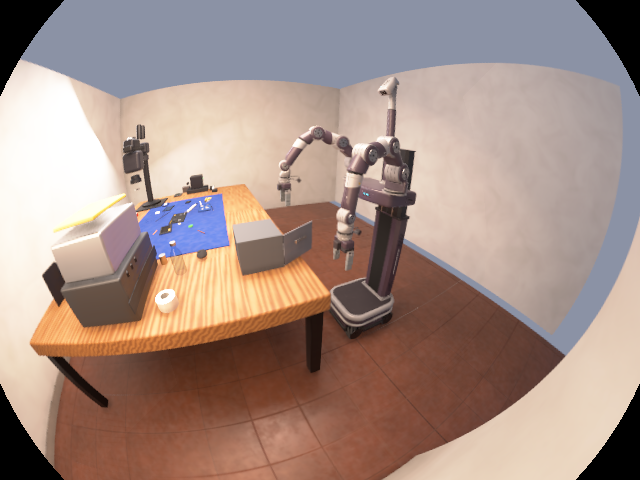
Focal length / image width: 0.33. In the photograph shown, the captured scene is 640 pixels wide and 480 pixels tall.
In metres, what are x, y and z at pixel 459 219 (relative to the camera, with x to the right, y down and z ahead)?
(1.713, -0.252, 2.198)

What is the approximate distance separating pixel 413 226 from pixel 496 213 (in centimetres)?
131.3

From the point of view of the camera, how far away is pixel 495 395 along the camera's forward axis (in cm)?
82.6

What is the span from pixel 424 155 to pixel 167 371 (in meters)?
3.556

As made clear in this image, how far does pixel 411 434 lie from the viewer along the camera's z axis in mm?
759

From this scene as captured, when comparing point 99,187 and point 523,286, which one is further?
point 99,187

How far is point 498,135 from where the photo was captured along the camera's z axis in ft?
4.822

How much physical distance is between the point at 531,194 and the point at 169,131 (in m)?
5.124

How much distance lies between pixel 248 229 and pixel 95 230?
2.396ft

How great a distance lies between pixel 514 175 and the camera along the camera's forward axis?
1.436 meters

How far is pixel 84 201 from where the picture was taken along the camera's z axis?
1.384 metres

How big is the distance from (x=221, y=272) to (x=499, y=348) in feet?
7.214

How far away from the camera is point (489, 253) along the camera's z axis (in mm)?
1875

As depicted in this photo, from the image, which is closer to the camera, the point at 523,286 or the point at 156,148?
the point at 523,286

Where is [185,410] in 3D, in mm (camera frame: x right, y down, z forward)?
(-823, 1043, 802)

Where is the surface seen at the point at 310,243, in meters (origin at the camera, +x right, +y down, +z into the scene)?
(-0.054, 0.020, 1.209)

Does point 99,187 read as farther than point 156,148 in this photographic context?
No

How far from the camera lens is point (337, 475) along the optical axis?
0.579 metres

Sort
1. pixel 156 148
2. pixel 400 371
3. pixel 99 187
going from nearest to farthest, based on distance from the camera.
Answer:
pixel 400 371 < pixel 99 187 < pixel 156 148

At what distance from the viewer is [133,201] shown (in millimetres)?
2810

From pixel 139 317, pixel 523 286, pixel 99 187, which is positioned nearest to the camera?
pixel 139 317

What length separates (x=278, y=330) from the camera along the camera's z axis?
152.5 centimetres

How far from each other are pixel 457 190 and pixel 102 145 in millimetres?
4960
